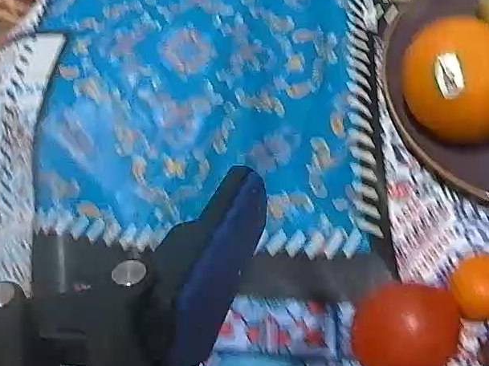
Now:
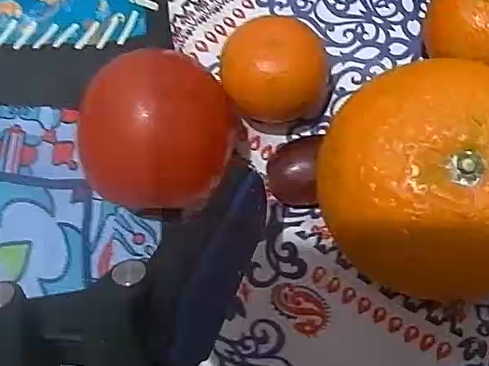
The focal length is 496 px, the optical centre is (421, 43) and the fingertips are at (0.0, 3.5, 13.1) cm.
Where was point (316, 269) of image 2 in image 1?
out of view
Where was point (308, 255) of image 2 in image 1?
out of view
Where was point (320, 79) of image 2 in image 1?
out of view
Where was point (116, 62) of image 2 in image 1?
[385, 287]
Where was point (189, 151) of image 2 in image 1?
[440, 346]
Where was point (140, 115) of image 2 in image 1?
[410, 325]
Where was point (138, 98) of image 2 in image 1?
[408, 315]
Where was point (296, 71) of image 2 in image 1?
out of view
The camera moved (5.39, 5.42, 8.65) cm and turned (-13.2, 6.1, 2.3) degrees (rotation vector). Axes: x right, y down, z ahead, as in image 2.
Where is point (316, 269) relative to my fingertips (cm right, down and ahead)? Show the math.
Same point in image 1: out of view, so can't triangulate
Depth by eye ≈ 12.5 cm
Right of the camera ≈ -2.9 cm
Down from the camera ≈ 6.3 cm
From the fingertips = (right, down, depth) - fingertips = (-2.9, 6.3, 12.5) - (0.0, 3.5, 13.1) = (-2.9, 2.8, -0.6) cm
Between the fingers? no
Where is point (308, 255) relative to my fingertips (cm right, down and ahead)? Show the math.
Same point in image 1: out of view, so can't triangulate
Depth by eye ≈ 12.7 cm
Right of the camera ≈ -3.2 cm
Down from the camera ≈ 5.9 cm
From the fingertips = (right, down, depth) - fingertips = (-3.2, 5.9, 12.7) - (0.0, 3.5, 13.1) = (-3.2, 2.4, -0.4) cm
Between the fingers? no
